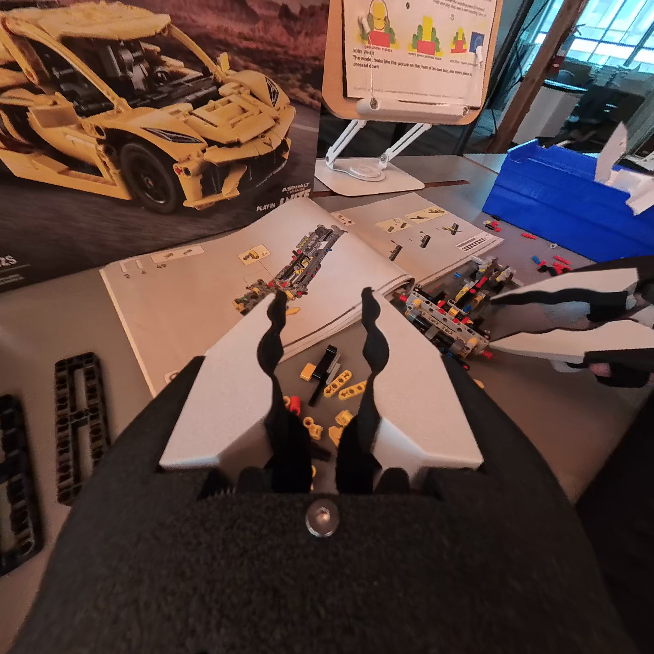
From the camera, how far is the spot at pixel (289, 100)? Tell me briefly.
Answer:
Estimated at 310 mm.
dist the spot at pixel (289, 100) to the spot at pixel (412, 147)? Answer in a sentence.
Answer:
The distance is about 3656 mm.
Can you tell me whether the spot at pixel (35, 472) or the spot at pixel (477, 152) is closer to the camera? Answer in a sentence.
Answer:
The spot at pixel (35, 472) is closer.
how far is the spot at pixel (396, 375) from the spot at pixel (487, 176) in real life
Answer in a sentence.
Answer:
The distance is about 834 mm.
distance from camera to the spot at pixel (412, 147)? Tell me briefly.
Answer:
Somewhere near 3261 mm.
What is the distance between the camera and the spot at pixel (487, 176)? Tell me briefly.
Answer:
703 mm from the camera.
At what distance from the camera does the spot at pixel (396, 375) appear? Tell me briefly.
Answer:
Approximately 86 mm.
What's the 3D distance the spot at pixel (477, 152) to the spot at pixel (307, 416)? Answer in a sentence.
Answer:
I get 4640 mm.
